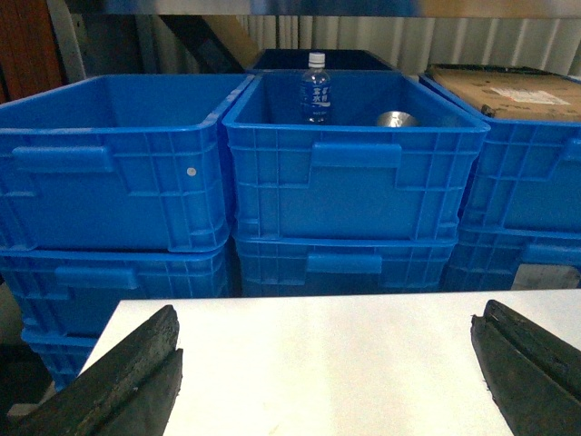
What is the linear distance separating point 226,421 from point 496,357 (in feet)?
0.992

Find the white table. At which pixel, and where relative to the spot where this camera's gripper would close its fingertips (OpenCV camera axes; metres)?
(327, 337), offset (0.023, 0.104, 0.320)

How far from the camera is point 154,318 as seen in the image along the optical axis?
0.296 ft

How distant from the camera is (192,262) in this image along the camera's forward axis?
463 millimetres

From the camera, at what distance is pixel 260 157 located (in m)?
0.439

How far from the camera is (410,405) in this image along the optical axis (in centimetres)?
34.8

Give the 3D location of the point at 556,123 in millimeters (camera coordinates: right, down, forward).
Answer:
(316, -128, 449)

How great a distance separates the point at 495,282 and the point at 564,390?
571 millimetres

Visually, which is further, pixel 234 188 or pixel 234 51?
pixel 234 51

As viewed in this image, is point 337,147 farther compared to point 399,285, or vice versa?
point 399,285

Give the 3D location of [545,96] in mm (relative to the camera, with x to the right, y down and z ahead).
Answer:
(425, -227, 631)

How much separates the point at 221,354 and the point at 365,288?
234 millimetres

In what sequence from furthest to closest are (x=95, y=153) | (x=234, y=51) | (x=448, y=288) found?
(x=234, y=51) > (x=448, y=288) > (x=95, y=153)

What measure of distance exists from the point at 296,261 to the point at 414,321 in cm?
17.4

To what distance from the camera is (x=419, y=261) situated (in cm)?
51.2

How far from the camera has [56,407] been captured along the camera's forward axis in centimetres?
6.4

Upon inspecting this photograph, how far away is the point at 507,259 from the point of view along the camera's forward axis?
1.821 feet

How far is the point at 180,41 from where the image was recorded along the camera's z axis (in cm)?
114.8
